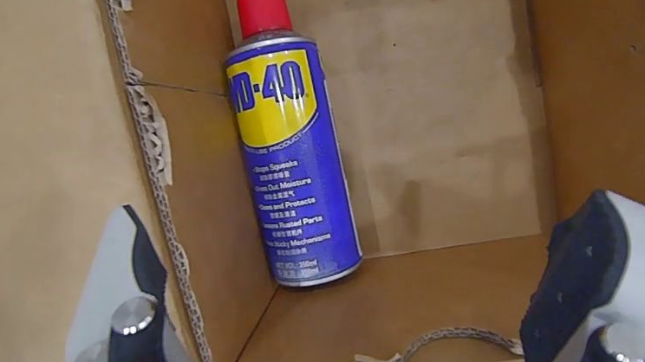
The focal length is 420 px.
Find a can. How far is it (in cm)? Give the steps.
Pixel: (289, 154)
Edges: (241, 147), (334, 128)
Size in the image = √((334 − 241)² + (147 − 128)²) = 95 px
True size ≈ 6.2 cm
Distance = focal length × true size / size in the image = 420 × 6.2 / 95 = 27.4 cm
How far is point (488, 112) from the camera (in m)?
0.307
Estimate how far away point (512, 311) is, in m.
0.210
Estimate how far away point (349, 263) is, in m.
0.276
